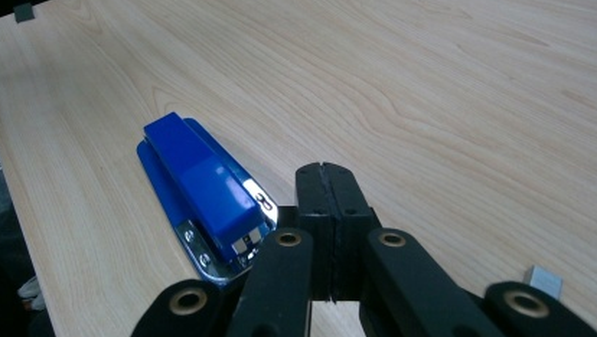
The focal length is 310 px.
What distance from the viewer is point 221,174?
5.74 inches

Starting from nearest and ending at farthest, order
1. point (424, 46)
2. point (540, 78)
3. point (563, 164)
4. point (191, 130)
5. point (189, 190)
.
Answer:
point (189, 190), point (191, 130), point (563, 164), point (540, 78), point (424, 46)

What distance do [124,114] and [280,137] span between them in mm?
138

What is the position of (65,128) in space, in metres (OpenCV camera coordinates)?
(-0.193, -0.033, 0.255)

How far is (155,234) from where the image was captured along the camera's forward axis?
19.1 cm

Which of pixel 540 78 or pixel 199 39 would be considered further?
pixel 199 39

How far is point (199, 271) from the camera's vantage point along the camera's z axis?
6.30 inches

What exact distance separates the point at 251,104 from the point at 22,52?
0.281m

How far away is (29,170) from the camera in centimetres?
22.9

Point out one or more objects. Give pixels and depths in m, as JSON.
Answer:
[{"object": "stapler", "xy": [199, 190], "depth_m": 0.141}]

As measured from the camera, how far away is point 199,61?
0.299 meters

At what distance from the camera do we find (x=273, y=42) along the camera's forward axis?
0.309 metres

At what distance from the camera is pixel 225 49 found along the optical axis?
308 mm

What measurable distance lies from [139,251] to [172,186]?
4.3 cm

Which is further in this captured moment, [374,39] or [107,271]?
[374,39]

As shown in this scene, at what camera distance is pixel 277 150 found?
22.5 centimetres

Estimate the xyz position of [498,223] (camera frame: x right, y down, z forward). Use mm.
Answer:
(114, 32, 179)

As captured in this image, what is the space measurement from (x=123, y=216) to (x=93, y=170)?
0.054 metres
